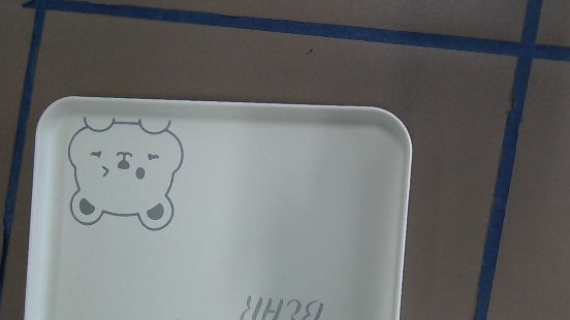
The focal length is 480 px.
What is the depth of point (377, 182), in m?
0.360
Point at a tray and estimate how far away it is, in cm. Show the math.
Pixel: (217, 243)
Edges: (30, 234), (401, 259)
Size in the image = √((401 - 30)² + (259 - 234)²) = 372 px
Physical size ≈ 30.7 cm
Distance from the camera = focal length · physical size / size in the image = 480 · 30.7 / 372 = 39.6 cm
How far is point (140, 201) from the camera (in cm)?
39.1
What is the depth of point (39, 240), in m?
0.399
